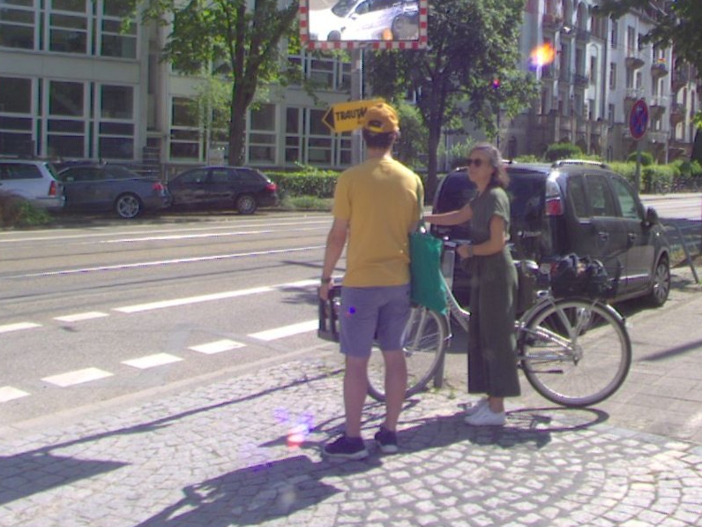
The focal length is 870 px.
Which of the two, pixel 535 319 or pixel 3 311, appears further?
pixel 3 311

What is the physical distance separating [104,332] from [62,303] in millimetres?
1464

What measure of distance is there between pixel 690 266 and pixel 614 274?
809cm

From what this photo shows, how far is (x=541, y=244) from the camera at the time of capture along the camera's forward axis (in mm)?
7987

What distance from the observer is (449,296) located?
4.56 m

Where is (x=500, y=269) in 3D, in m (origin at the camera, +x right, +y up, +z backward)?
(0.90, -0.04, -5.16)

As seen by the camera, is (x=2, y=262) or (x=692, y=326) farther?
(x=2, y=262)

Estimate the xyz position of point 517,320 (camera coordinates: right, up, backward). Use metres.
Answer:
(1.02, -0.34, -5.28)

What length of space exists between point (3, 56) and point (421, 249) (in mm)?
30270

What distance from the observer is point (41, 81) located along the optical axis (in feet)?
105

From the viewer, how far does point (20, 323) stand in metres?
8.29

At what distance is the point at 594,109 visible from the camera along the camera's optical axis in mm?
70597

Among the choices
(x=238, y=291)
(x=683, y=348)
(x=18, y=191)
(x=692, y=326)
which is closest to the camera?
(x=683, y=348)

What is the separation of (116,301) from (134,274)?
7.27ft

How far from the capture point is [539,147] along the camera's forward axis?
2392 inches

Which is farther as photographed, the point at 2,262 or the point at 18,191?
the point at 18,191

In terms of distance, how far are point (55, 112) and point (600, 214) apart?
1209 inches

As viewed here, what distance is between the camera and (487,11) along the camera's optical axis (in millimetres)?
35986

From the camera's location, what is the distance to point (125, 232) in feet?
60.6

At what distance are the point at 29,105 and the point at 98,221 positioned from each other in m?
16.5

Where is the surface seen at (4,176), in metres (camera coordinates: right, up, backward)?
(-8.06, 2.00, -20.88)

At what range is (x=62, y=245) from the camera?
1504cm

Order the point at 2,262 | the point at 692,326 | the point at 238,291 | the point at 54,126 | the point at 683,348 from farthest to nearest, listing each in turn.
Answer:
the point at 54,126 > the point at 2,262 > the point at 238,291 > the point at 692,326 > the point at 683,348
